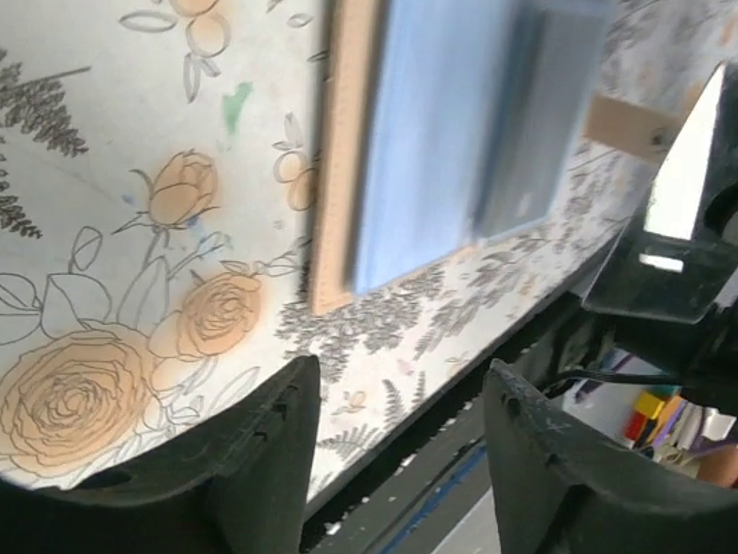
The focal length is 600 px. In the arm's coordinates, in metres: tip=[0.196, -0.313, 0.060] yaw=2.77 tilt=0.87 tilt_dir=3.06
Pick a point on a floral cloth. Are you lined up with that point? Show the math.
Floral cloth: at (67, 102)
Going straight down, the gripper lands at: (267, 288)
Gap right in the picture: about -0.037 m
Gap up in the picture: about 0.066 m
Picture right, in the arm's axes = (cos(yaw), sin(yaw)) = (cos(2.77), sin(2.77)) = (-0.932, 0.363)
Picture up, in the arm's axes = (-sin(yaw), cos(yaw)) = (-0.363, -0.932)
Move = gap right * picture right + gap up * picture up = -0.037 * (-0.932, 0.363) + 0.066 * (-0.363, -0.932) = (0.011, -0.075) m
Target = tip + move = (0.196, -0.313) + (0.011, -0.075) = (0.207, -0.388) m
Distance to move = sqrt(0.011^2 + (-0.075)^2) = 0.076 m
Lined up (within 0.02 m)? 0.076 >= 0.02, so no
